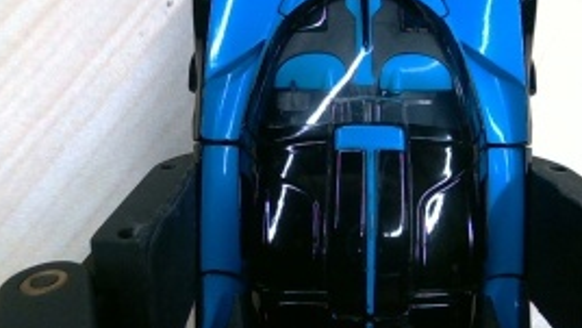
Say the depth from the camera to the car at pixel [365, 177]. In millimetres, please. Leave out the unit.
70
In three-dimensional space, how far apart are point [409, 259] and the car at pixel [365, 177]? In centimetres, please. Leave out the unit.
1.4
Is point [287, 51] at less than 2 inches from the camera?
nope
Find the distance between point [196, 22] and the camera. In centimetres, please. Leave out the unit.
8.3
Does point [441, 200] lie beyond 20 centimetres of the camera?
nope
